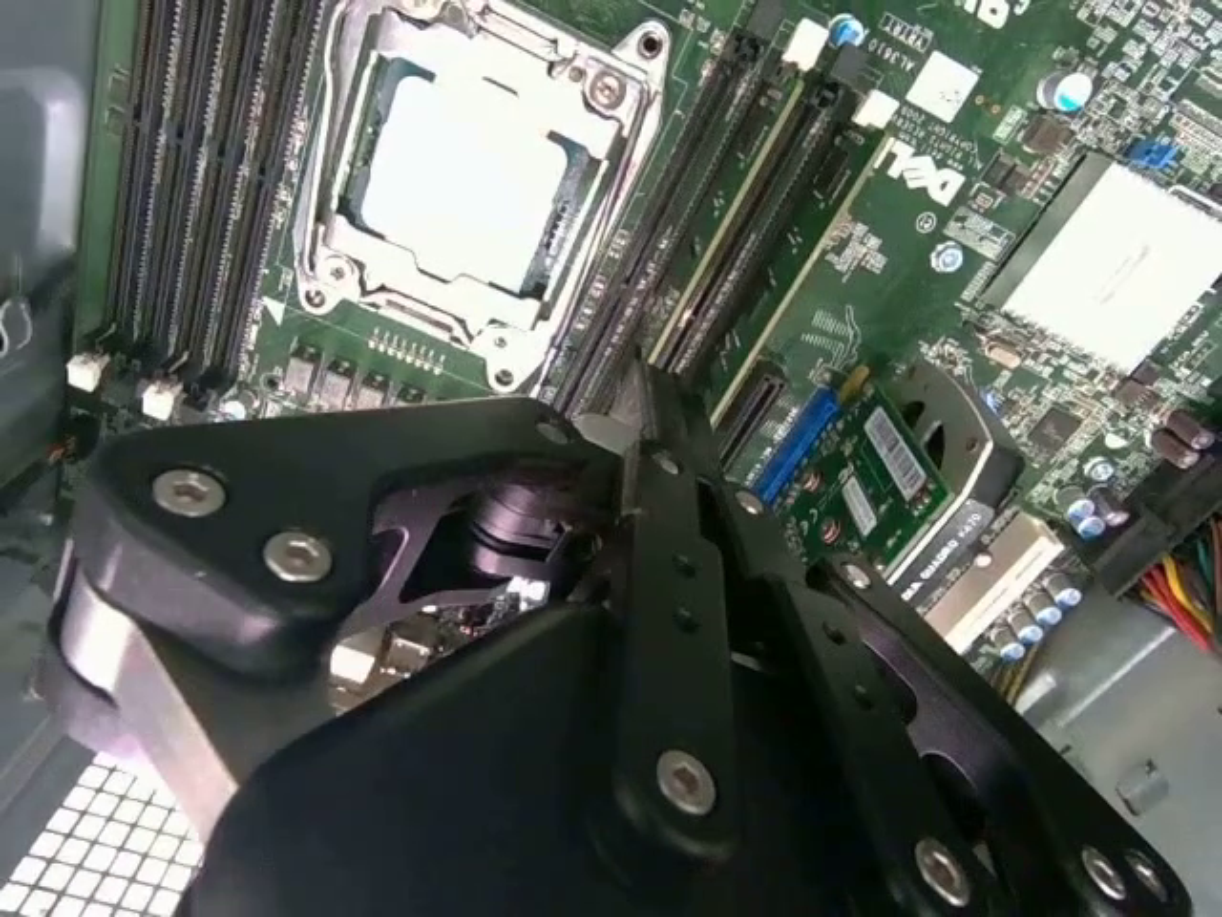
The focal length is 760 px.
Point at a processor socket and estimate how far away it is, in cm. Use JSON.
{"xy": [482, 144], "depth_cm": 17.9}
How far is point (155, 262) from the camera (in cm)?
20.0
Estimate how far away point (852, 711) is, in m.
0.081
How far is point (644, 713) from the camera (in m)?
0.068
